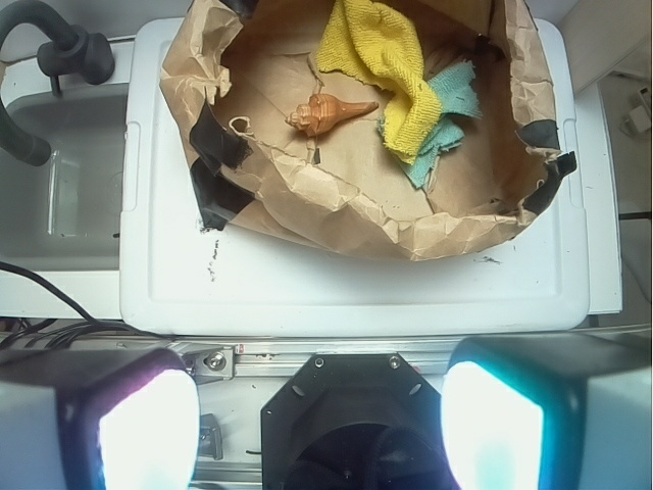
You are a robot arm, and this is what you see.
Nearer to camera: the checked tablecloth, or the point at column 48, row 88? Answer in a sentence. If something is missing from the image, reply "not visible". not visible
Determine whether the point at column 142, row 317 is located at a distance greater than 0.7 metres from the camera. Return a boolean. false
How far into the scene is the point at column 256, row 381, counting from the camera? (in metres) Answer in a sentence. I'd estimate 0.282 metres.
